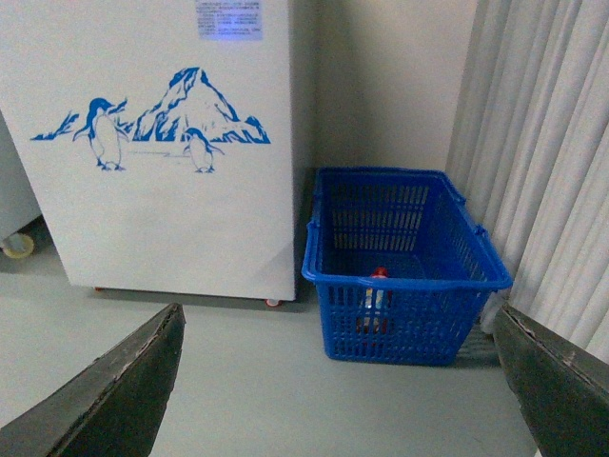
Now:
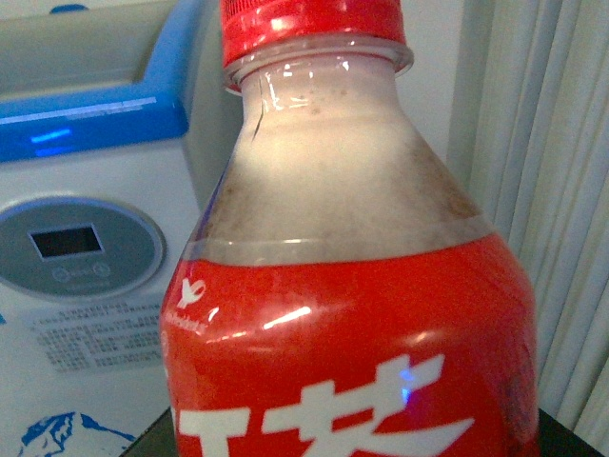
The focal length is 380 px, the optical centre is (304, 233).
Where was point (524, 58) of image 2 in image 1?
out of view
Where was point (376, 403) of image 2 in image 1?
out of view
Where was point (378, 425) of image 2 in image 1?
out of view
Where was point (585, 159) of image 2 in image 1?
out of view
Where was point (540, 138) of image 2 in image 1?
out of view
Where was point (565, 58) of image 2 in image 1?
out of view
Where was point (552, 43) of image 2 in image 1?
out of view
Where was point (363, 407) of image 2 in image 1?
out of view
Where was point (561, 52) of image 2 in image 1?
out of view
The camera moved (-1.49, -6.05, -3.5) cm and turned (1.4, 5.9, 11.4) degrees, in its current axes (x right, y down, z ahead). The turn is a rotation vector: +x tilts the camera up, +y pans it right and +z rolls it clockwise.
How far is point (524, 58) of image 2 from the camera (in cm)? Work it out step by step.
In image 1: out of view, so can't triangulate
Depth by eye ≈ 49.6 cm
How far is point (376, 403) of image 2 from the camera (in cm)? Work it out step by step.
In image 1: out of view, so can't triangulate
Depth by eye ≈ 6.0 cm
